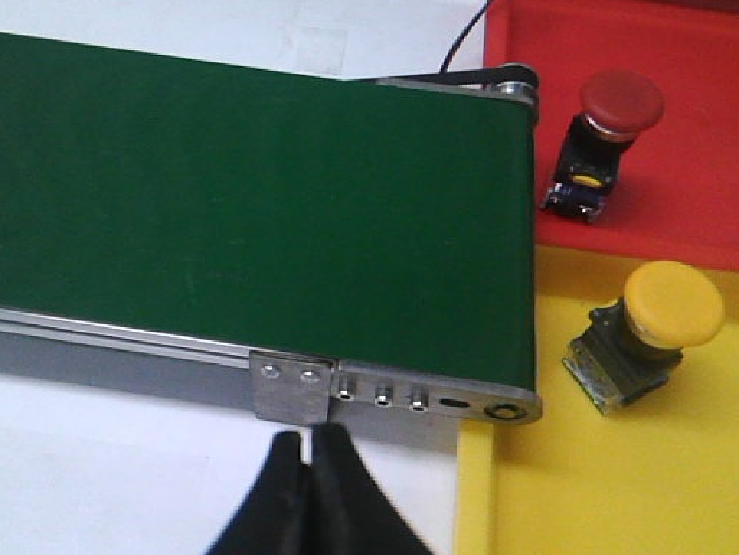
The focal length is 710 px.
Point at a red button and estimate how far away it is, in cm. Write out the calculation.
Location: (623, 101)
Endpoints: (582, 102), (663, 102)
Size in pixels = 663 − 582 = 81 px
Real size ≈ 3.6 cm
Distance = focal length × real size ÷ size in pixels = 710 × 3.6 ÷ 81 = 31.6 cm
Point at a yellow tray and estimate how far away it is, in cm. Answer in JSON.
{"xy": [614, 531], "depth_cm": 31.0}
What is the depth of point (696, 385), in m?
0.347
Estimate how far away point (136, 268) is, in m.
0.290
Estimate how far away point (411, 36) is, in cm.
46.8
